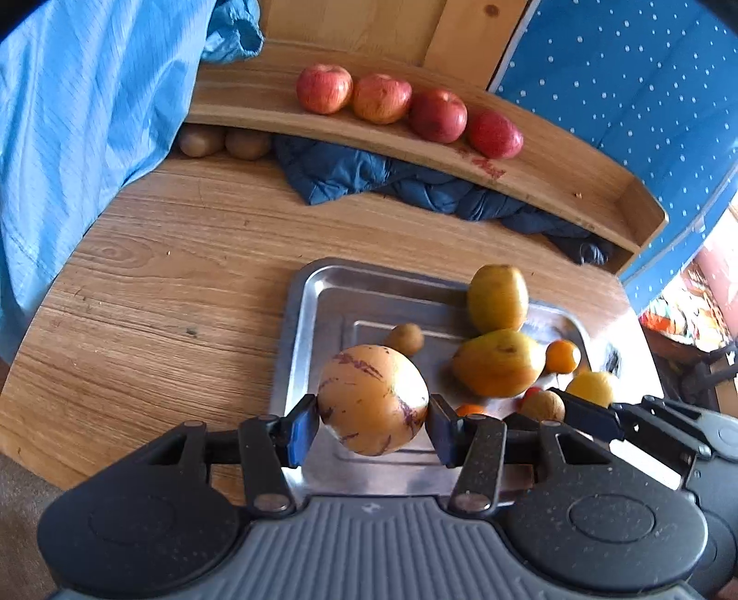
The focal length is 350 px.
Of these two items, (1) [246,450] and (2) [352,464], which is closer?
(1) [246,450]

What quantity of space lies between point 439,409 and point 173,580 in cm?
10.8

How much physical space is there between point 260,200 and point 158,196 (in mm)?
113

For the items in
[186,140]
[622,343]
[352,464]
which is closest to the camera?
[352,464]

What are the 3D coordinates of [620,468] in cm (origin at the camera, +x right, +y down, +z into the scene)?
(6.0, 3.6, 6.0)

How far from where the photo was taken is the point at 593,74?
0.933ft

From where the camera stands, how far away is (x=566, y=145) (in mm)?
382

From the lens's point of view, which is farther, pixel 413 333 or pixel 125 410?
pixel 413 333

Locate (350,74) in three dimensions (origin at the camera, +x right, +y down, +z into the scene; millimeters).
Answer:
(-25, -291, 331)

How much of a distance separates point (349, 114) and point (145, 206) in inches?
9.63

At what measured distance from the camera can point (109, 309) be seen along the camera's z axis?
0.707 ft

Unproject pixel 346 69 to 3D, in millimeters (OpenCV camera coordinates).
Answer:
(-29, -297, 328)

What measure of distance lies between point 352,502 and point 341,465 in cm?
16.0

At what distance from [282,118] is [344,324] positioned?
23.1cm

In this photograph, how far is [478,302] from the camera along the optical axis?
0.885 feet

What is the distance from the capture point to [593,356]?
0.33m

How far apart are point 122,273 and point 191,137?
0.19 meters

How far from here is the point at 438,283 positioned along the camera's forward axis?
11.80 inches

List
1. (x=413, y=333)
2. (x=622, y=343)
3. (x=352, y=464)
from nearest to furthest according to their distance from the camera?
(x=352, y=464) < (x=413, y=333) < (x=622, y=343)

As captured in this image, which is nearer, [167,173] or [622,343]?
[167,173]

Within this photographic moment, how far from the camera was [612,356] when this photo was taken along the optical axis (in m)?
0.34

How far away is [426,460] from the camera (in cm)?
22.4

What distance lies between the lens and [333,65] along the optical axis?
32.6 cm
